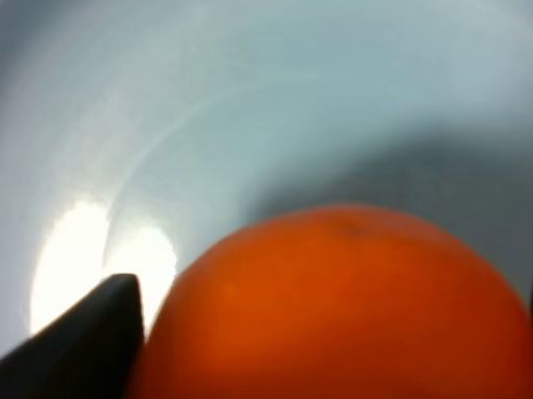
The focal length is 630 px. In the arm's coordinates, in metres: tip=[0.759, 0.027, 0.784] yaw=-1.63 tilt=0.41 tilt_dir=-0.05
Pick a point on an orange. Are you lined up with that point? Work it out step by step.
Orange: at (313, 334)
Going straight down, the gripper lands at: (339, 308)
Gap right in the picture ≈ -0.005 m
Gap up in the picture ≈ 0.004 m
Picture right, in the arm's axes = (cos(yaw), sin(yaw)) = (cos(-1.63), sin(-1.63)) = (-0.059, -0.998)
Picture up, in the arm's axes = (-sin(yaw), cos(yaw)) = (0.998, -0.059)
Move = gap right * picture right + gap up * picture up = -0.005 * (-0.059, -0.998) + 0.004 * (0.998, -0.059) = (0.004, 0.005) m
New position = tip + move = (0.759, 0.027) + (0.004, 0.005) = (0.763, 0.032) m
Length of the move = sqrt(0.004^2 + 0.005^2) = 0.006 m
Lined up (within 0.02 m)? 0.006 < 0.02, so yes
